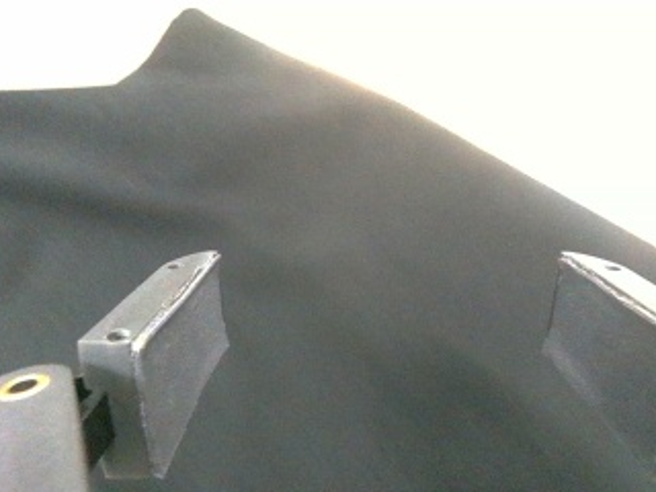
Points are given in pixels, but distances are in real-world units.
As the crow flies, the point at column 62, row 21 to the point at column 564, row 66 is 11.8 inches.
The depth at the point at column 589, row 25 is 9.8 inches.
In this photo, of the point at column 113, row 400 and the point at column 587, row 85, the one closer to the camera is the point at column 113, row 400.
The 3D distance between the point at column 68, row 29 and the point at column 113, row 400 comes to 11.4 inches.
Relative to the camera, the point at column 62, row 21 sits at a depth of 11.1 inches.
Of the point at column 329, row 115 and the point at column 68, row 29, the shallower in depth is the point at column 329, row 115.
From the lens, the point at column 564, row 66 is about 9.1 inches away.
